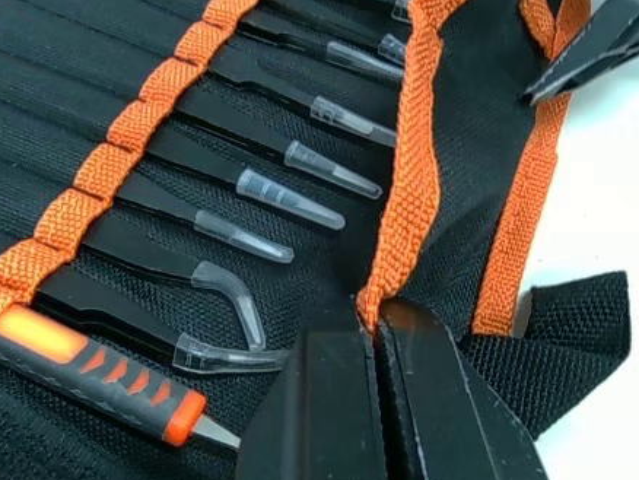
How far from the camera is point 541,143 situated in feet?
0.50

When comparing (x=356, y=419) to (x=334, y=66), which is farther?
(x=334, y=66)

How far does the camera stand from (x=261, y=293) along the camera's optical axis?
0.12m

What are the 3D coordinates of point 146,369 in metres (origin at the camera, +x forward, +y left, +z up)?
(0.105, 0.032, -0.024)

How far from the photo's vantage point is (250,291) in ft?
0.40

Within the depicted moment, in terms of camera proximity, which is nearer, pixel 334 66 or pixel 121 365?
pixel 121 365

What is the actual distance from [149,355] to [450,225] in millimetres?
69

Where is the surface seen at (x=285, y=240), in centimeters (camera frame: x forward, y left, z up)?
(13.1, 0.8, 0.0)

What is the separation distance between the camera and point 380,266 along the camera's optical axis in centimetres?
10.0

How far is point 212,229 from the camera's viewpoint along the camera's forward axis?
0.13 m

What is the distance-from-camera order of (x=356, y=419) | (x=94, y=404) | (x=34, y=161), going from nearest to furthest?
1. (x=356, y=419)
2. (x=94, y=404)
3. (x=34, y=161)

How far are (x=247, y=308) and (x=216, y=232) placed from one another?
0.065 feet

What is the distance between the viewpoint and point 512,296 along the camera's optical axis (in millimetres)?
129

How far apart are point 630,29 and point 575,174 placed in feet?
0.12

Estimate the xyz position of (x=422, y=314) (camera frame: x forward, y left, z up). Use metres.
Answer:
(0.086, -0.015, -0.011)

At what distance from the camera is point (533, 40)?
162 millimetres

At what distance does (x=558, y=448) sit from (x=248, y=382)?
0.06 metres

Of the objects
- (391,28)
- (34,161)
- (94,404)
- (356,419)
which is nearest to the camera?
(356,419)

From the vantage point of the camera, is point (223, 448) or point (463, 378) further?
point (223, 448)

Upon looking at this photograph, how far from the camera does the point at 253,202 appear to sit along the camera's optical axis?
0.439 ft

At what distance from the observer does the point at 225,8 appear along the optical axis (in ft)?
0.53

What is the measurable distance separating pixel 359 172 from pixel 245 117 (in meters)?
0.03

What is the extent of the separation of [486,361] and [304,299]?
0.130ft
